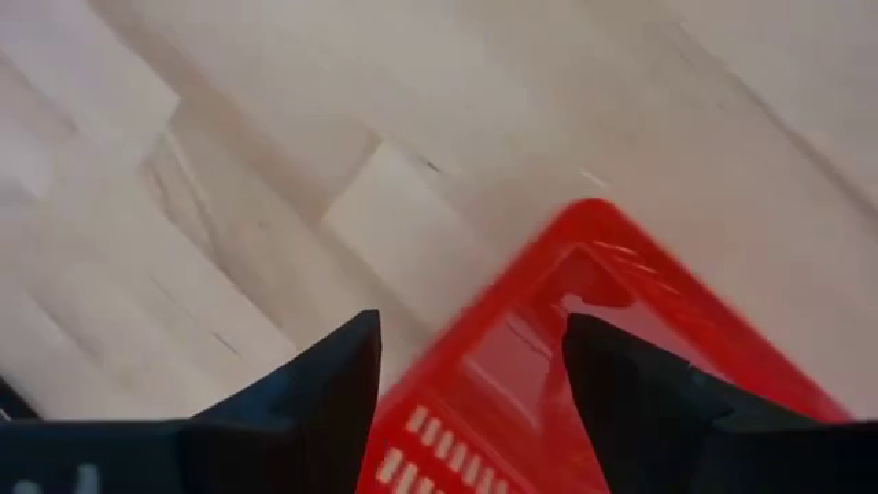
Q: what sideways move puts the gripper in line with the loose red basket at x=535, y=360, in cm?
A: right by 2.6
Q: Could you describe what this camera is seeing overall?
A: The view looks down at a pale wooden surface made of joined planks, with part of a bright red plastic container at the lower right. Two dark gripper fingers reach in from the bottom edge, and the picture is a little blurry.
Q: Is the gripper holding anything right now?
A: It doesn't appear to be holding anything; its fingers are apart, with part of the red container visible between and behind them, though I can't tell whether they touch it.
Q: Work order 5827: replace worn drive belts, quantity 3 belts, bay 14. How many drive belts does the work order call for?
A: The work order calls for 3 belts.
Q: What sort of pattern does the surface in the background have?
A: It has a pattern of light wooden strips joined together, running diagonally across the view.
